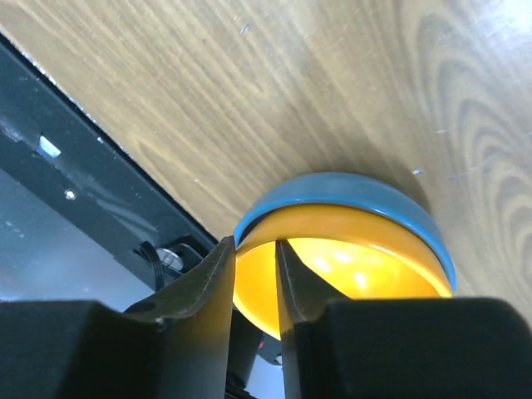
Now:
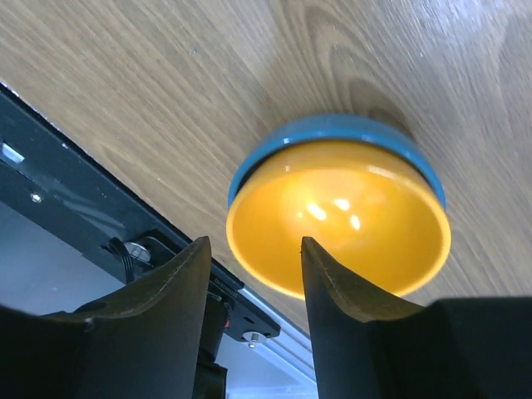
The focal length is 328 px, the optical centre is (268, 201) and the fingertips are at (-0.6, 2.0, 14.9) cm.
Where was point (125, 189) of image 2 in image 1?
[160, 190]
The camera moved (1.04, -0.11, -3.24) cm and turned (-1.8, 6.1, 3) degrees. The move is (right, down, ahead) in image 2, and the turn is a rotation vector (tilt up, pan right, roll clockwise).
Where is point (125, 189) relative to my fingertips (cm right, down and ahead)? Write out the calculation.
Match in image 1: (160, 190)
Lens distortion: small
Without the rotation = (160, 190) rotated by (1.8, -6.1, -3) degrees = (119, 186)
Disparity in x = 119 - 125 = -6 px, too small to triangulate
Depth ~ 26.6 cm
Right of the camera = (x - centre x) * depth / focal length = (125 - 268) * 26.6 / 328 = -11.6 cm
Down from the camera = (y - centre y) * depth / focal length = (189 - 201) * 26.6 / 328 = -1.0 cm
Offset = (right, down, depth) - fingertips = (-11.6, -1.0, 26.6) - (-0.6, 2.0, 14.9) = (-11.0, -3.0, 11.7) cm
Between the fingers? no
